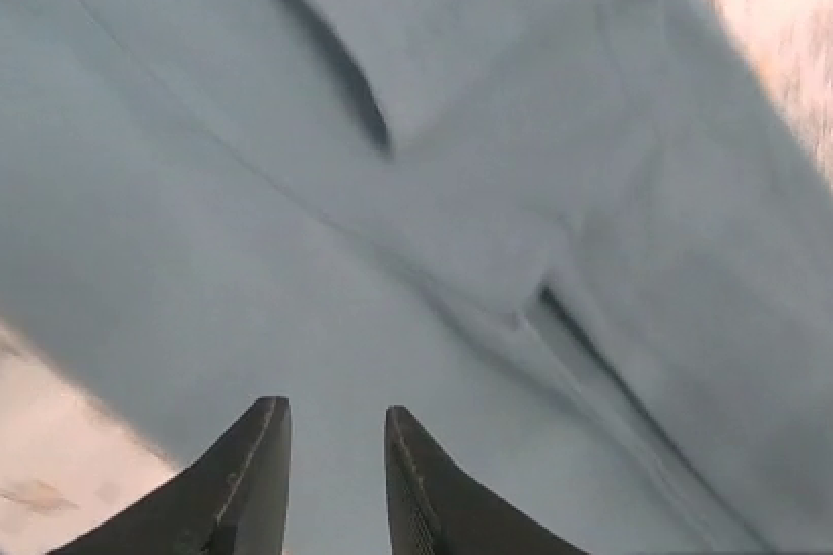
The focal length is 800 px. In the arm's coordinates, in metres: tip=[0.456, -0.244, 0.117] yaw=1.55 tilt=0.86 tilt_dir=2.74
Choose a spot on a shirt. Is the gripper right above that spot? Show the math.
Shirt: pixel (313, 94)
Where the gripper would land: (202, 350)
Offset right in the picture: about 0.036 m
Offset up in the picture: about 0.079 m
Picture right, in the arm's axes = (cos(yaw), sin(yaw)) = (cos(1.55), sin(1.55)) = (0.021, 1.000)
Picture up, in the arm's axes = (-sin(yaw), cos(yaw)) = (-1.000, 0.021)
Move = offset right * picture right + offset up * picture up = 0.036 * (0.021, 1.000) + 0.079 * (-1.000, 0.021) = (-0.078, 0.038) m
Target = tip + move = (0.456, -0.244) + (-0.078, 0.038) = (0.378, -0.206) m
Length of the move = sqrt((-0.078)^2 + 0.038^2) = 0.087 m
Lined up (within 0.02 m)? 0.087 >= 0.02, so no
